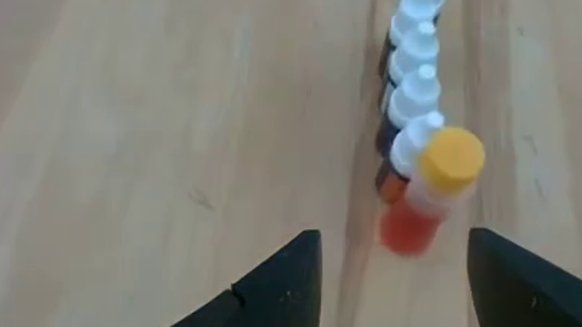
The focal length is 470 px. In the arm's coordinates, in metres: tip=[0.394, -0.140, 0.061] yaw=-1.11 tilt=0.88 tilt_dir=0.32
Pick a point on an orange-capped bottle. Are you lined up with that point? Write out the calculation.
Orange-capped bottle: pixel (425, 194)
Where the gripper would land if lowered straight down: (349, 306)
Offset right in the picture ≈ 0.013 m
Offset up in the picture ≈ 0.020 m
Picture right, in the arm's axes = (cos(yaw), sin(yaw)) = (cos(-1.11), sin(-1.11)) = (0.445, -0.896)
Picture up, in the arm's axes = (-sin(yaw), cos(yaw)) = (0.896, 0.445)
Move = offset right × picture right + offset up × picture up = 0.013 × (0.445, -0.896) + 0.020 × (0.896, 0.445) = (0.024, -0.003) m
Goal = tip + move = (0.394, -0.140) + (0.024, -0.003) = (0.418, -0.143) m
Length of the move = √(0.024² + (-0.003)²) = 0.024 m
Lined up (within 0.02 m)? 0.024 ≥ 0.02, so no
